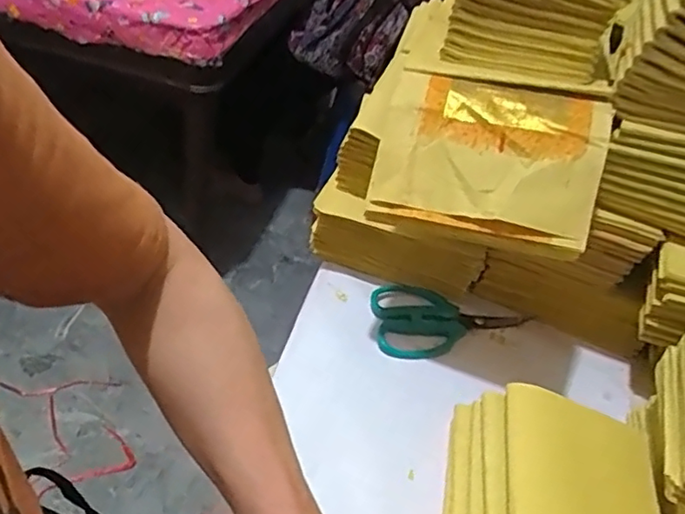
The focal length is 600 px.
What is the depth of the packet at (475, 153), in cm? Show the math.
Opposite edges: (379, 140), (600, 181)
Actual span: about 17.0 cm
Span in pixels = sqrt((600 - 379)^2 + (181 - 140)^2) = 225 px
Distance = focal length * actual span / span in pixels = 600 * 17.0 / 225 = 45.3 cm
